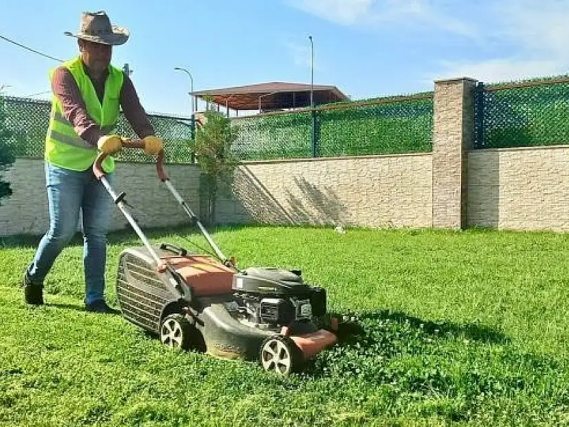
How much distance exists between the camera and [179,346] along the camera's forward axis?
3.78 meters

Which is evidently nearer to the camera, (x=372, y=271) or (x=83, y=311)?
(x=83, y=311)

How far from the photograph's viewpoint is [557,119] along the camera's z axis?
1219 cm

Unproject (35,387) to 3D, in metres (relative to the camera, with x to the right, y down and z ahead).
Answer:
(-1.14, 0.80, 3.04)

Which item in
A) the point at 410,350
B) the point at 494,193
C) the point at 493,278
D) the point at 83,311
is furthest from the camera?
the point at 494,193

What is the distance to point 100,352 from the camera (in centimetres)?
367

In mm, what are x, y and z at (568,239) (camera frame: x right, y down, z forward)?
(4356, 399, 10624)

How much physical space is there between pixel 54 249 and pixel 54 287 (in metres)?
1.22

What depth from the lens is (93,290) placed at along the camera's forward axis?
16.7ft

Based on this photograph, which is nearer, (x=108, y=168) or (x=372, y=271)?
(x=108, y=168)

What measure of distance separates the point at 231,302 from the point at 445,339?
128 cm

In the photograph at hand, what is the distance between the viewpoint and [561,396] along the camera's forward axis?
3.03 meters

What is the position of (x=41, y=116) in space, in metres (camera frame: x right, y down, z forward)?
(-5.09, -2.03, 13.91)

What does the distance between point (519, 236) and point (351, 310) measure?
24.2ft

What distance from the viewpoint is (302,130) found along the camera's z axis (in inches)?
627

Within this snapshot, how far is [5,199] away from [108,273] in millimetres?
7226

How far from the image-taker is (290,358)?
3.28 m

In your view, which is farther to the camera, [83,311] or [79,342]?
[83,311]

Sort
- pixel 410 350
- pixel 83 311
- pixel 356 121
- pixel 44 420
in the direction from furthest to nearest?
pixel 356 121, pixel 83 311, pixel 410 350, pixel 44 420

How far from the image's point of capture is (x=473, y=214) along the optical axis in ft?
42.4

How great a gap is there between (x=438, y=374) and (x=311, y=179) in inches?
486

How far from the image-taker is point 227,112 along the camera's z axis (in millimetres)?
19799

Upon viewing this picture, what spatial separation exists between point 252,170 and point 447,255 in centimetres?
873
